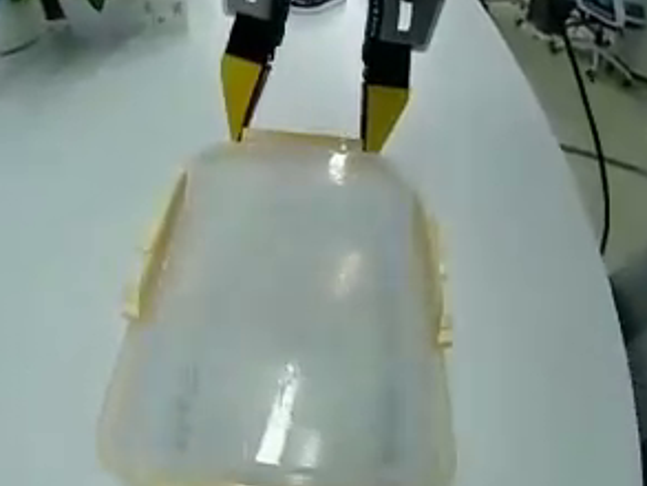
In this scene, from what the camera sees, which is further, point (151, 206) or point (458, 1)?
point (458, 1)

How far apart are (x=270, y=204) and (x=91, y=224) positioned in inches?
6.99

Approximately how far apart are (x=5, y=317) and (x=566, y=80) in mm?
3127

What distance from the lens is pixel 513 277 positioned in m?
0.292

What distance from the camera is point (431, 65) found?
52.0cm

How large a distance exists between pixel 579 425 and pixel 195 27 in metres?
0.645

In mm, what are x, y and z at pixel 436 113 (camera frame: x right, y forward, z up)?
(110, 436, 127)

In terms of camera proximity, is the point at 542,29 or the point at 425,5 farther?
the point at 542,29

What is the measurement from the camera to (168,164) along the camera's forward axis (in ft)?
1.194

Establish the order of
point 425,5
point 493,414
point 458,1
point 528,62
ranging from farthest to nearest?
point 528,62
point 458,1
point 493,414
point 425,5

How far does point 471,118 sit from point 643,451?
33.0 centimetres

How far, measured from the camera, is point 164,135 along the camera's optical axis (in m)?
0.394

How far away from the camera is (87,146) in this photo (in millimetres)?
387

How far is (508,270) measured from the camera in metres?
0.296

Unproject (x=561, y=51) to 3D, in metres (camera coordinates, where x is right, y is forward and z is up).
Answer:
(1.795, 2.966, 1.467)

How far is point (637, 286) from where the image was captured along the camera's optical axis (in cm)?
28.0

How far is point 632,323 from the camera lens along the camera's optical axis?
0.280 metres

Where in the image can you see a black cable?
(586,104)

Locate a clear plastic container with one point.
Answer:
(277,347)
